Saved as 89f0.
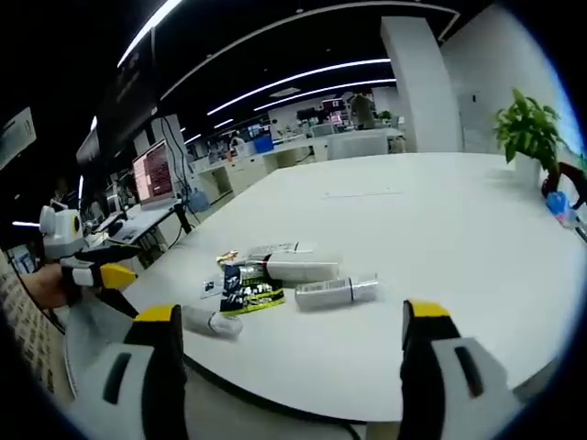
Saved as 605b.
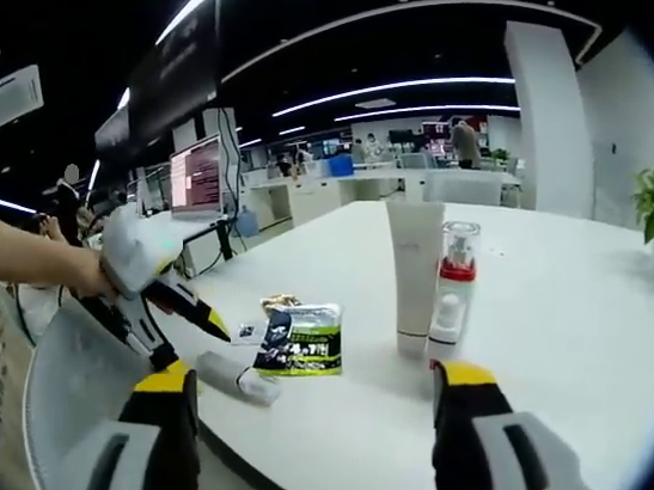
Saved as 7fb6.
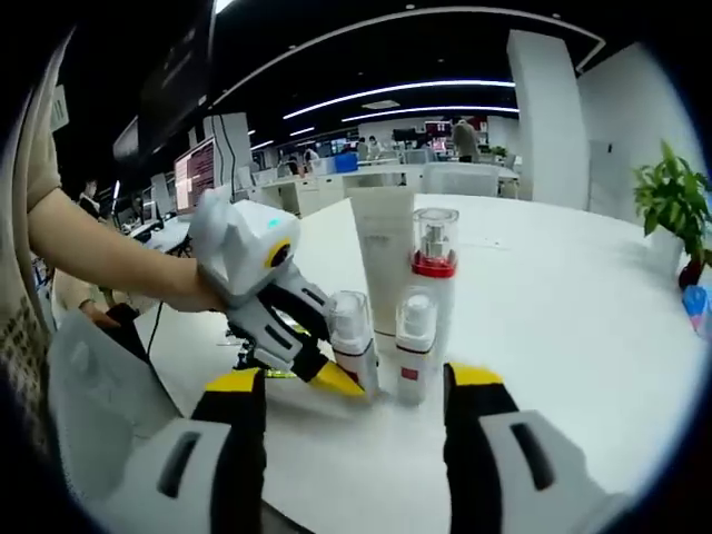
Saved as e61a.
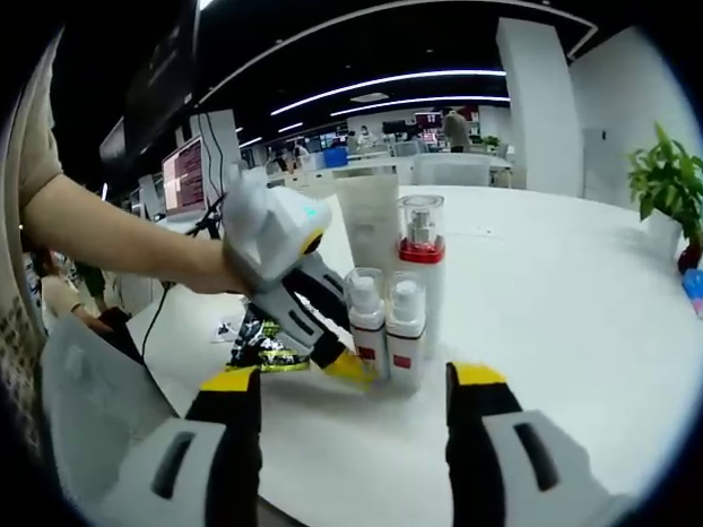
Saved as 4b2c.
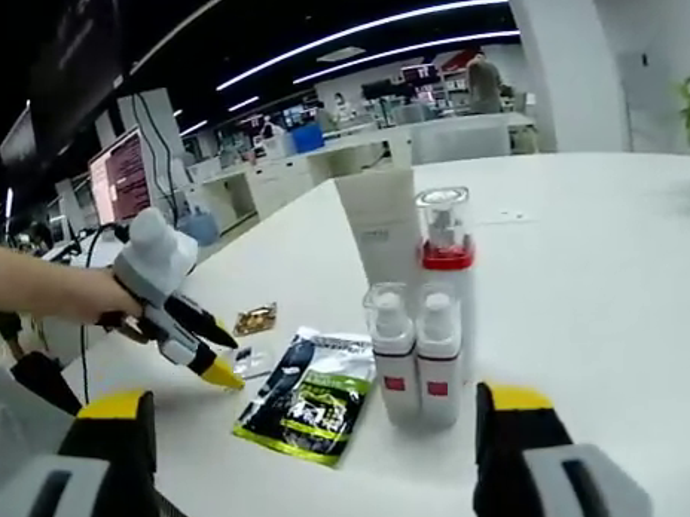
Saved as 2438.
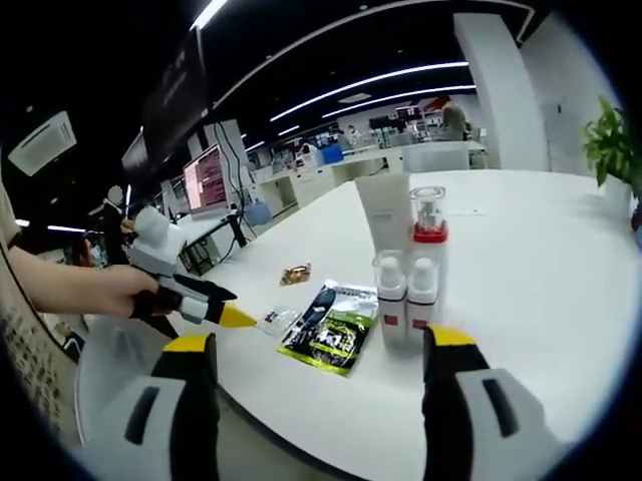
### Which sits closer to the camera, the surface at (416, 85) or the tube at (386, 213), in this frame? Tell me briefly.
Closer: the tube at (386, 213)

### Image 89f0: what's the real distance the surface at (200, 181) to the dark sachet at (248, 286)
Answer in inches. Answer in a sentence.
My estimate is 143.7 inches.

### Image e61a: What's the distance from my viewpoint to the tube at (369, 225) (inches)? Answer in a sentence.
The tube at (369, 225) sits about 8.2 inches away.

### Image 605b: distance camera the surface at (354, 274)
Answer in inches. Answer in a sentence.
I'd say 20.4 inches.

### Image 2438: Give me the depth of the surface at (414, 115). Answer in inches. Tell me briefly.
Approximately 149.7 inches.

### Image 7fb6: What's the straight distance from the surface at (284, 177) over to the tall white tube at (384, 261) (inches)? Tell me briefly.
About 147.3 inches.

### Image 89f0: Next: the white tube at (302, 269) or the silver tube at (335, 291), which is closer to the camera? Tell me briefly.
Should be the silver tube.

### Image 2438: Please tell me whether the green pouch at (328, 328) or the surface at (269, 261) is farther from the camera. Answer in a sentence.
The surface at (269, 261) is more distant.

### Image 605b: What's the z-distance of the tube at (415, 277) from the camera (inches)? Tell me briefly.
Roughly 9.9 inches from the viewpoint.

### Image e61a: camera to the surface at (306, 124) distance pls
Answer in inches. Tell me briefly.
189.7 inches.

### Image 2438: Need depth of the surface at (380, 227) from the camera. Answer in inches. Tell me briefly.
Close to 8.9 inches.

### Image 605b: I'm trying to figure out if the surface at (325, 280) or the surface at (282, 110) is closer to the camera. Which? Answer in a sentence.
The surface at (325, 280) is the nearer one.

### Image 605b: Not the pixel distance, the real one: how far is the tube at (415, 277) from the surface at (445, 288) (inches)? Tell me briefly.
roughly 1.5 inches

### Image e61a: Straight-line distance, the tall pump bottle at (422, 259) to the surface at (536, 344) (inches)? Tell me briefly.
Best guess: 7.5 inches.

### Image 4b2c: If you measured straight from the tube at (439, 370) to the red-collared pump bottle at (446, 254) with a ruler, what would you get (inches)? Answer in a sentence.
They're about 3.1 inches apart.

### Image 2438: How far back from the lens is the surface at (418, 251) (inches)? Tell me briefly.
Roughly 7.8 inches.

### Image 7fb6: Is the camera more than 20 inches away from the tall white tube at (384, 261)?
no

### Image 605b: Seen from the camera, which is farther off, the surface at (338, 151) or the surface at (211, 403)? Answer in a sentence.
The surface at (338, 151) is deeper.

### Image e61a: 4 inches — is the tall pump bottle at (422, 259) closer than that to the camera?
no

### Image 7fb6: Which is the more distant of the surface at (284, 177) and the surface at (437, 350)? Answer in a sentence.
It would be the surface at (284, 177).

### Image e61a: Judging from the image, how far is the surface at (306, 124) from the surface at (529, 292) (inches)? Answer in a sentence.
I get 226.4 inches.

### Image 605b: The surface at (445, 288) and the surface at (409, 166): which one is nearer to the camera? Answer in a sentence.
The surface at (445, 288) is nearer.

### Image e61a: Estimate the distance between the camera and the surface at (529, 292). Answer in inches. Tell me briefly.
Roughly 11.3 inches.

